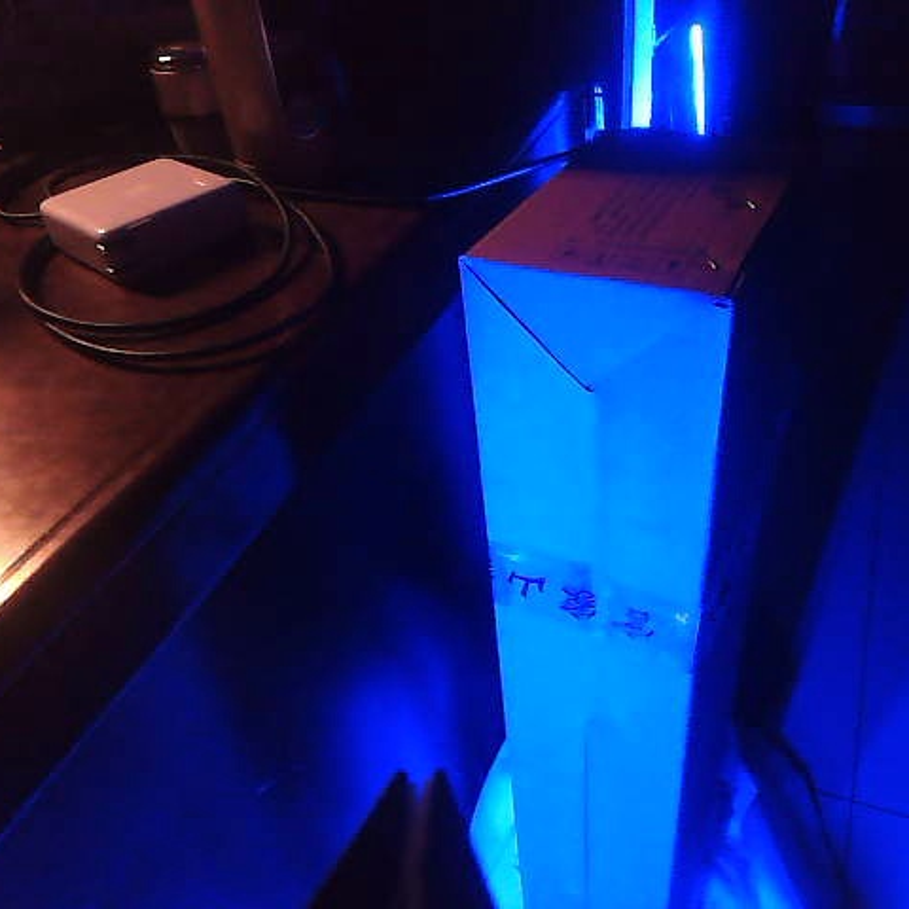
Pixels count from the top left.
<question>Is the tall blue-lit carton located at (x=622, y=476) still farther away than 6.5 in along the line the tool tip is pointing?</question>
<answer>yep</answer>
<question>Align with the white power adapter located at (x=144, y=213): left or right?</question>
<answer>left</answer>
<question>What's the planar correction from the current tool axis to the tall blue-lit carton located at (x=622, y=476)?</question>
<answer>right by 6 cm, down by 13 cm</answer>
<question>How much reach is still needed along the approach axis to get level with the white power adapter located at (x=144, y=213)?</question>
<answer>36 cm</answer>
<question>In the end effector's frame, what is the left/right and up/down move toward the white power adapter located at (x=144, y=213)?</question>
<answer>left by 17 cm, down by 4 cm</answer>
